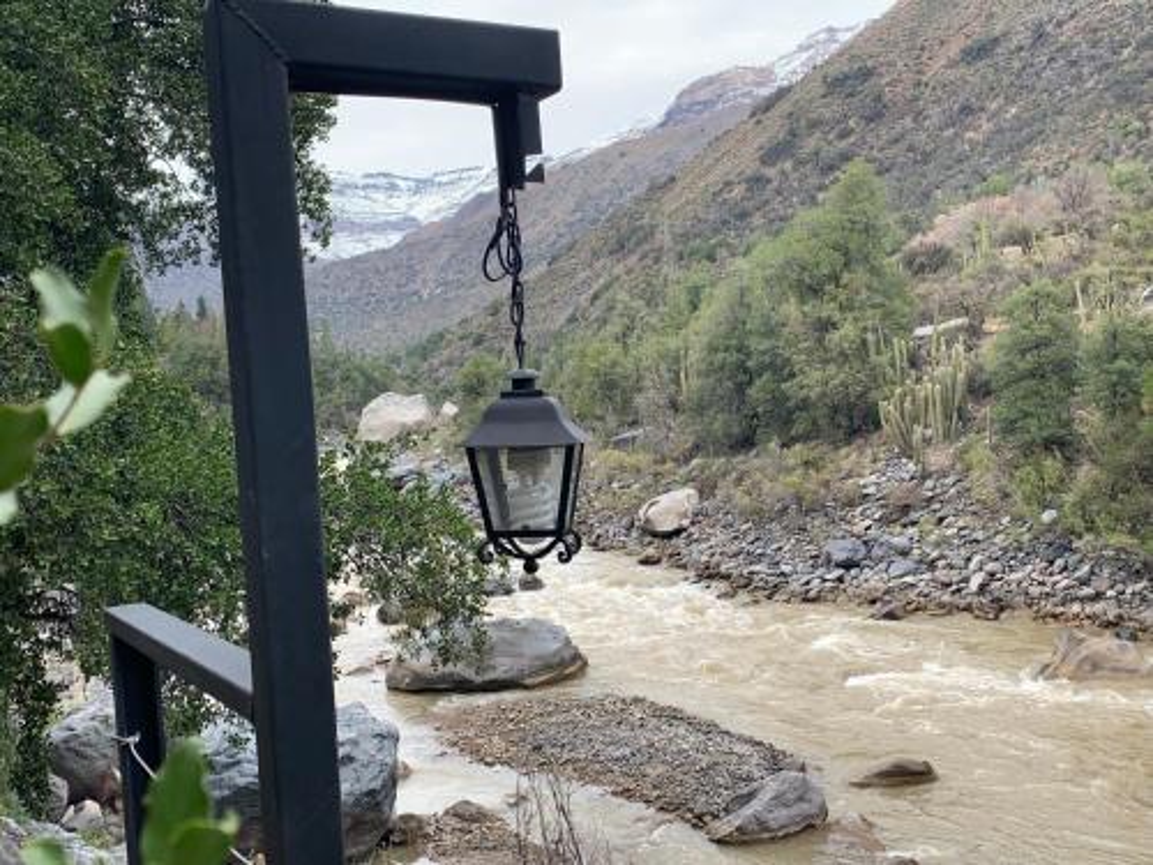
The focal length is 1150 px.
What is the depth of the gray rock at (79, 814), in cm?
645.3
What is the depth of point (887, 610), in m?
11.242
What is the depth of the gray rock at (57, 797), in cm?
650.6
